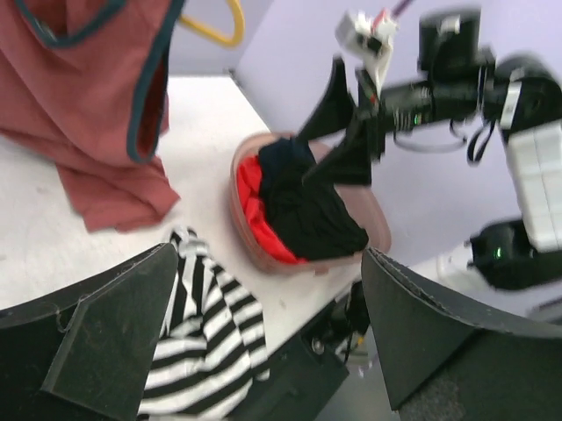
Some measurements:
Question: Looking at this photo, what's the depth of the surface at (109,257)?
Answer: In camera coordinates, the surface at (109,257) has a depth of 56.6 cm.

Question: Is the surface at (284,136) more in the foreground than the surface at (252,359)?
Answer: Nope

Question: Tell me how far into the scene the surface at (186,51) sits, measured from the camera.
Answer: Measured from the camera, the surface at (186,51) is 90.2 cm away.

